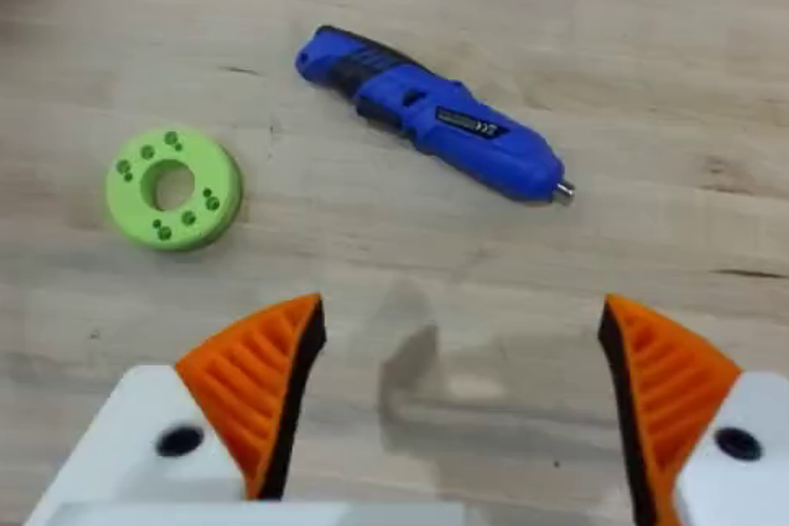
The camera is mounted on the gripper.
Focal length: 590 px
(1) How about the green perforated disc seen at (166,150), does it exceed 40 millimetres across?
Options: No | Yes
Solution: Yes
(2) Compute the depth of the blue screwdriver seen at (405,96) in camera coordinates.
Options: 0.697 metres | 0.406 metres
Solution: 0.406 metres
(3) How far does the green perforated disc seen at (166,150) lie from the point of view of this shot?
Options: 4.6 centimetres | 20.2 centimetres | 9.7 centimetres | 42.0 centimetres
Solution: 42.0 centimetres
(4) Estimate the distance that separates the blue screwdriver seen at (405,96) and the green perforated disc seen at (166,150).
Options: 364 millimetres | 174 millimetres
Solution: 174 millimetres
